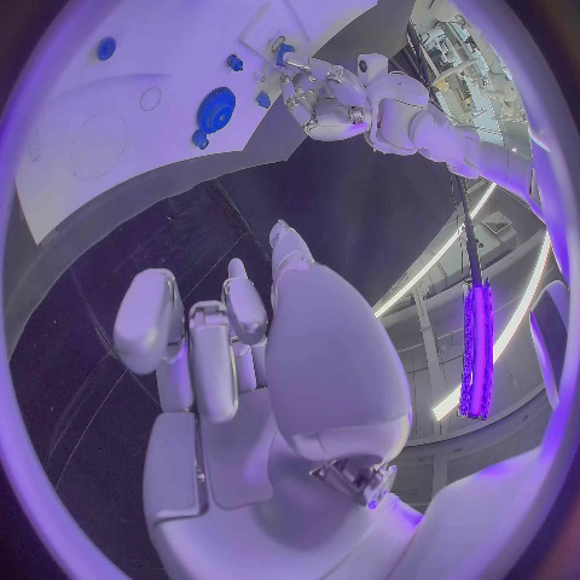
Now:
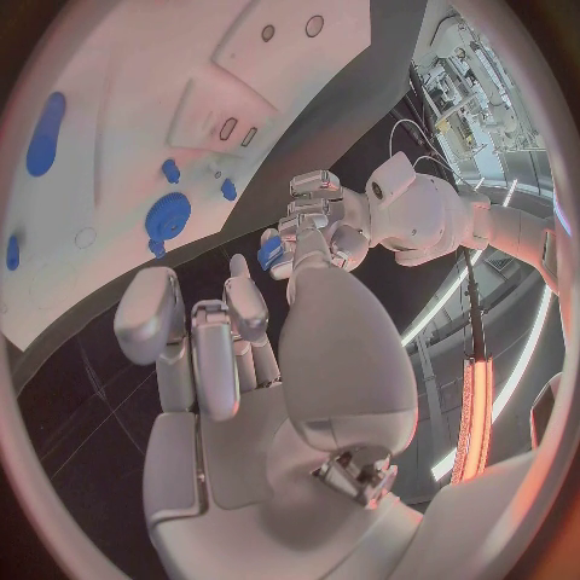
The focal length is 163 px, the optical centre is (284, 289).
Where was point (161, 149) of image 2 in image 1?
[233, 41]
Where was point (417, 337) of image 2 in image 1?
[414, 290]
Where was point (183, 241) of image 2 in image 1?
[215, 147]
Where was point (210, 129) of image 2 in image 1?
[268, 40]
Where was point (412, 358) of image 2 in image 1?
[409, 309]
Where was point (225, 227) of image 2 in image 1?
[246, 147]
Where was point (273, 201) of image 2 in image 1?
[286, 131]
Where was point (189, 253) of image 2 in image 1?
[214, 166]
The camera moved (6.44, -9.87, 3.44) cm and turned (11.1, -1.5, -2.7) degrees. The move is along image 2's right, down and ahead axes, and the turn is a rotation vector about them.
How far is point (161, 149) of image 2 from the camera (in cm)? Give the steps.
In image 1: (233, 41)
Lens distortion: too large to triangulate
Estimated depth: about 9.7 cm
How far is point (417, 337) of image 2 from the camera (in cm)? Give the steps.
In image 1: (414, 290)
Lens distortion: too large to triangulate
Estimated depth: about 214.1 cm
